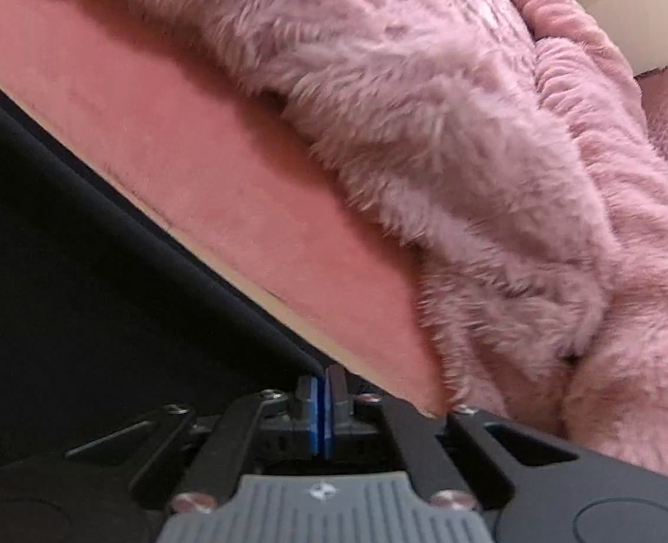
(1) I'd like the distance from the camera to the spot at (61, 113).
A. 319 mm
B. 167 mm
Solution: B.
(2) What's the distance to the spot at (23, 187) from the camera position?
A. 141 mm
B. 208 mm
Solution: A.
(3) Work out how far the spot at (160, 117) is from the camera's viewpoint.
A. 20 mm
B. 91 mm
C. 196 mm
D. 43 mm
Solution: C.
